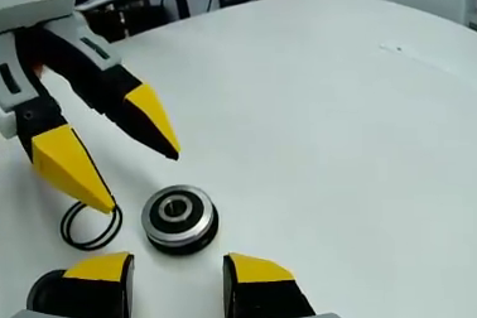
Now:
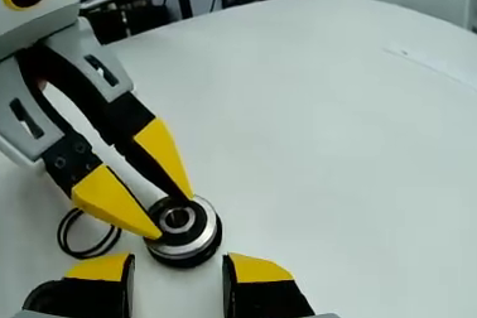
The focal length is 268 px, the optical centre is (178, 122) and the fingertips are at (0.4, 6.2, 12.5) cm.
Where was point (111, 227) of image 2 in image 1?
[112, 219]
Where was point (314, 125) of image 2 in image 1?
[310, 120]
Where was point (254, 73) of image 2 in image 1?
[251, 71]
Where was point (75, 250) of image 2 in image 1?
[77, 241]
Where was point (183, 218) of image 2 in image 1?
[181, 208]
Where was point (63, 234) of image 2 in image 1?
[66, 227]
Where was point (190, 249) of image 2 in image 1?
[187, 236]
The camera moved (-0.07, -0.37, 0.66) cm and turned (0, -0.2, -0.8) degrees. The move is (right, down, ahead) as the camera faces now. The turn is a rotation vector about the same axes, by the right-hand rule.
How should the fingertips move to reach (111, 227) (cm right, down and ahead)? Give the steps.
Match in image 1: (112, 219)
Lens distortion: too large to triangulate
Estimated depth: about 15.8 cm
Right of the camera: about -4.2 cm
Down from the camera: about 6.7 cm
Offset = (right, down, depth) - fingertips = (-4.2, 6.7, 15.8) - (0.4, 6.2, 12.5) = (-4.6, 0.5, 3.3) cm
Between the fingers? no
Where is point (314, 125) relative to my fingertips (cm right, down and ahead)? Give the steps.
Match in image 1: (310, 120)
Lens distortion: too large to triangulate
Estimated depth: about 20.8 cm
Right of the camera: about 11.7 cm
Down from the camera: about 0.3 cm
Offset = (right, down, depth) - fingertips = (11.7, 0.3, 20.8) - (0.4, 6.2, 12.5) = (11.3, -5.9, 8.3) cm
Between the fingers? no
